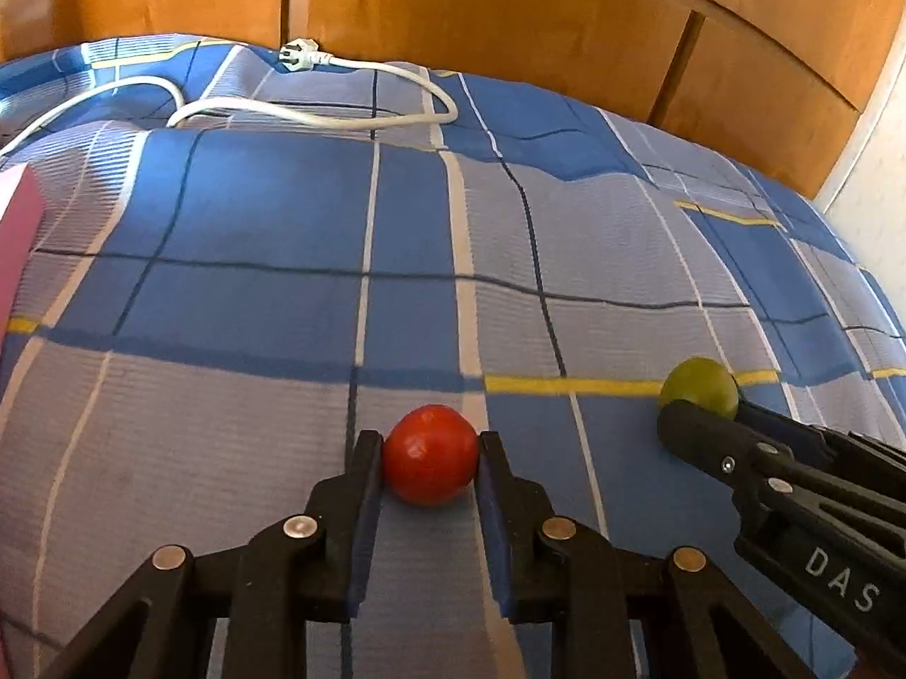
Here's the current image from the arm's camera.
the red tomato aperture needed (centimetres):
2.5
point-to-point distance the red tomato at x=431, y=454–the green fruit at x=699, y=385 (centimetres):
10.2
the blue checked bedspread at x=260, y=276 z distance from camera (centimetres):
16.2
